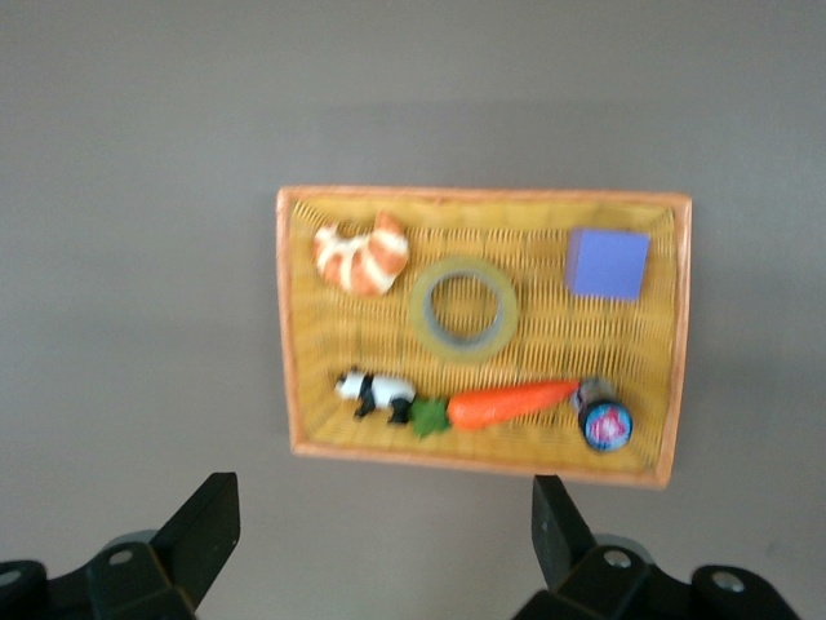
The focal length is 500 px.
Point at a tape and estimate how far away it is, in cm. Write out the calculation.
Pixel: (454, 348)
Endpoints: (409, 310), (518, 310)
Apparent span = 518 − 409 = 109 px
True span ≈ 11.4 cm
Depth = focal length × true span ÷ apparent span = 500 × 11.4 ÷ 109 = 52.3 cm
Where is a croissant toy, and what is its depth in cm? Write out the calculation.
Pixel: (363, 265)
Endpoints: (318, 269), (407, 246)
Apparent span = √((407 − 318)² + (269 − 246)²) = 92 px
True span ≈ 9.8 cm
Depth = focal length × true span ÷ apparent span = 500 × 9.8 ÷ 92 = 53.3 cm
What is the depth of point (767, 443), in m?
0.534
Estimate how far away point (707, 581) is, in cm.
9.6
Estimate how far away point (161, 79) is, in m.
0.557
